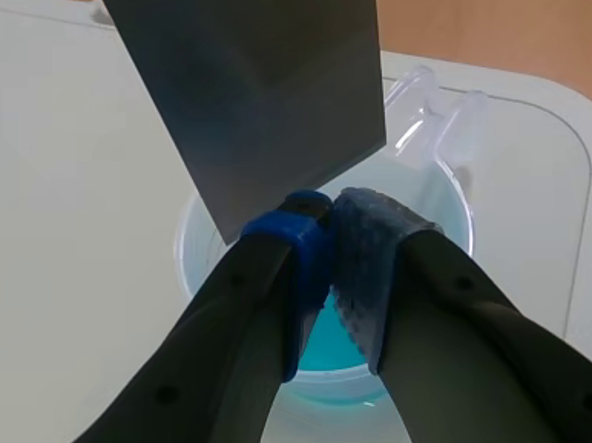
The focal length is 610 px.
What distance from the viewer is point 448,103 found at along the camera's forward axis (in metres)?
0.309

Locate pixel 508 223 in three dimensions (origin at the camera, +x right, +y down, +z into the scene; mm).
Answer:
(95, 1, 274)

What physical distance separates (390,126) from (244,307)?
0.140 meters

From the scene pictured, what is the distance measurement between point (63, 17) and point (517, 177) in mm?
296

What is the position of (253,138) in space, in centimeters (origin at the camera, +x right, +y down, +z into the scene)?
(-1.0, -1.9, 14.1)

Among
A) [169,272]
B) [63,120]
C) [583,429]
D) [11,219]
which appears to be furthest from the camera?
[63,120]

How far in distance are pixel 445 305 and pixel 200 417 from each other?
1.55 inches

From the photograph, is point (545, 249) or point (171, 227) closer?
point (545, 249)

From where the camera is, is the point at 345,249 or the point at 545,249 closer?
the point at 345,249

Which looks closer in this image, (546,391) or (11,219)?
(546,391)

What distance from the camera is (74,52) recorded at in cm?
36.8

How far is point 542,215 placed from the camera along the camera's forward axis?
0.897 ft

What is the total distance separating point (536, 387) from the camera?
0.070 m

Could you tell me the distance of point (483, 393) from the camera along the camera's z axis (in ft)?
0.260

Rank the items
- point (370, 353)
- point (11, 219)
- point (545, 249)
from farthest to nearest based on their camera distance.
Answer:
point (11, 219) > point (545, 249) > point (370, 353)

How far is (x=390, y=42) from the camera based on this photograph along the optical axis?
0.631 meters

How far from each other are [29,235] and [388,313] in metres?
0.257

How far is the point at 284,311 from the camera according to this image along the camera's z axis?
0.331 feet

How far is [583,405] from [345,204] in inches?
2.49

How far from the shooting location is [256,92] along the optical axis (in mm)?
132

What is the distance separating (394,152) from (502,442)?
0.150 metres

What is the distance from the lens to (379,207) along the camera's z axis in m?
0.115

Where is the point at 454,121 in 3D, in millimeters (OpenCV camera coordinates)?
(79, -50, 302)
